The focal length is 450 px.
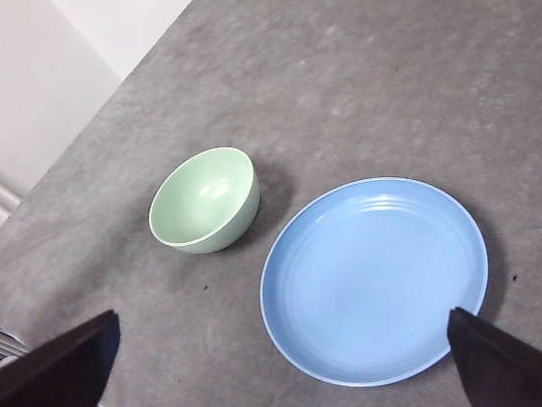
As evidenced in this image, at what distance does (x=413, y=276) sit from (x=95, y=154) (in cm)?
58.1

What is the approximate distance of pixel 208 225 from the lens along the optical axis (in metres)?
0.544

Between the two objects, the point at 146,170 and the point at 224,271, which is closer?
the point at 224,271

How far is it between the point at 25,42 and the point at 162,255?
0.934m

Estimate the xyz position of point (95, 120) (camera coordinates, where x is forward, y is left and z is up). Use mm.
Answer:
(838, 320, 151)

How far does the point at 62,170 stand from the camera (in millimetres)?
781

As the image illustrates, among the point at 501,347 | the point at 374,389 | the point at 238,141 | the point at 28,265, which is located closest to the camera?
the point at 501,347

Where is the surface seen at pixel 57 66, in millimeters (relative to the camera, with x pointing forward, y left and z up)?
(1248, 578, 371)

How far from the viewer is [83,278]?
0.588 metres

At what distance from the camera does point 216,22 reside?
85.8cm

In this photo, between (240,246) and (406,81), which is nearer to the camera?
(240,246)

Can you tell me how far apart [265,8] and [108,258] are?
0.505 metres

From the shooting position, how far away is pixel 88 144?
0.795 meters

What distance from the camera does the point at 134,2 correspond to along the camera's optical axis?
1.088 metres

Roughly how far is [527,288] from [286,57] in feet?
1.556

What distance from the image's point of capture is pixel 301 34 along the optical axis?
69.6cm

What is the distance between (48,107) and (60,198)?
67.2 cm

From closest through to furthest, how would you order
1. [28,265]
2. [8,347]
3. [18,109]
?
1. [28,265]
2. [18,109]
3. [8,347]

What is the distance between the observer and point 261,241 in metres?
0.489

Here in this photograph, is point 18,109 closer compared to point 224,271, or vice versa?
point 224,271

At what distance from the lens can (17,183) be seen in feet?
4.333

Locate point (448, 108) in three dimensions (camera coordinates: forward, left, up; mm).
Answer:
(477, -189, 101)

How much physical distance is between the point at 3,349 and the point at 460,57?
1488 millimetres
